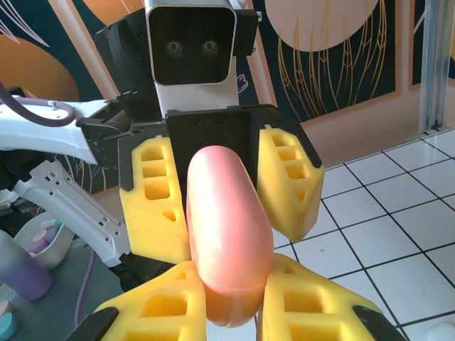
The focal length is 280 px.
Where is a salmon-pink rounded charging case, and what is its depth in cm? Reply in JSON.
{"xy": [229, 229], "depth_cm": 7.2}
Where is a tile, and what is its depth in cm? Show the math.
Position in the image: (413, 287)
Edge pixels: (404, 258), (421, 318)
Size in the image = √((421 − 404)² + (318 − 258)²) = 62 px
Real size ≈ 9.6 cm
Distance = focal length × real size / size in the image = 280 × 9.6 / 62 = 43.4 cm
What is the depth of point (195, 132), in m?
0.170
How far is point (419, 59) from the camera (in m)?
0.692
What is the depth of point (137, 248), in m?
0.114
